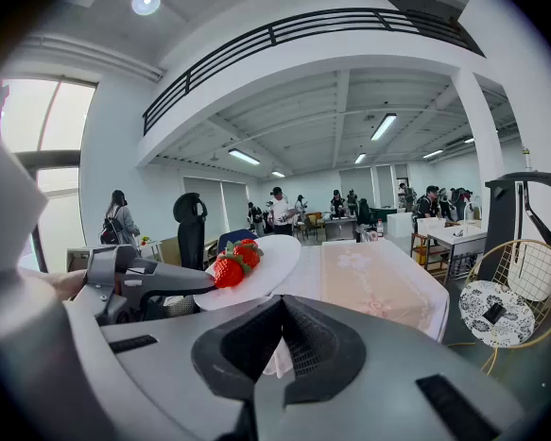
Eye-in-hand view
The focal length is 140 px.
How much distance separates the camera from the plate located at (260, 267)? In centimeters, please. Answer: 17.2 cm
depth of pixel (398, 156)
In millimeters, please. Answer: 3687 mm
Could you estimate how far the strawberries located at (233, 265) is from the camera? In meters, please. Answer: 0.162 m
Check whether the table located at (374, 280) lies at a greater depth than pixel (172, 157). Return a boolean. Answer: False
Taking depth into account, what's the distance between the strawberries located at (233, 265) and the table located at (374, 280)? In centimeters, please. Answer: 53.7 cm
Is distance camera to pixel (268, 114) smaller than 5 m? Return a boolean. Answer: True
